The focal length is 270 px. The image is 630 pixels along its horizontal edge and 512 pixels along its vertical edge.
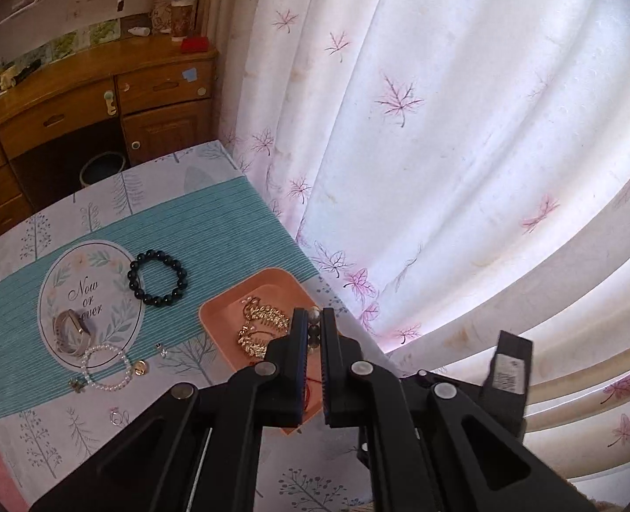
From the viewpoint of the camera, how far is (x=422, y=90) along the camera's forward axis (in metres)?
0.260

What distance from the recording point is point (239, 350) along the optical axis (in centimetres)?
31.5

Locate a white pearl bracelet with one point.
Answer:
(104, 368)

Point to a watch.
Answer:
(70,330)

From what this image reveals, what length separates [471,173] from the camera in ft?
0.950

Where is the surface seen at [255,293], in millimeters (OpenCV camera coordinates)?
(-81, 52, 364)

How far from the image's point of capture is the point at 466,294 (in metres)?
0.305

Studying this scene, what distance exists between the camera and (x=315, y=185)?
1.538 ft

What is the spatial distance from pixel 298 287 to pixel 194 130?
85.8 centimetres

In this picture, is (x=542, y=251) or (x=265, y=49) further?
(x=265, y=49)

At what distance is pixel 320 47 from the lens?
366 mm

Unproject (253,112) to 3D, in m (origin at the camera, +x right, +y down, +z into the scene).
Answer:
(-0.161, -0.370, 0.615)

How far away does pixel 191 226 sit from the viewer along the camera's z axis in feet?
1.285

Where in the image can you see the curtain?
(454, 141)

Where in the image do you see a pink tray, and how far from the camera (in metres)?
(216, 313), 0.332 metres

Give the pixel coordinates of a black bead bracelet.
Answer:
(158, 277)

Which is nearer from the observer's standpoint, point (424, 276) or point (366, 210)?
point (424, 276)

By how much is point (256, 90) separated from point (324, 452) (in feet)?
2.394

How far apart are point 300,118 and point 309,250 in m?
0.281

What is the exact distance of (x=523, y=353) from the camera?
121mm

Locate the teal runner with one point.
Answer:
(14, 317)

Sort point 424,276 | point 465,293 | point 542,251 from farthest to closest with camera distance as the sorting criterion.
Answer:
1. point 424,276
2. point 465,293
3. point 542,251

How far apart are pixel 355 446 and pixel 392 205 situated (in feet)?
1.164
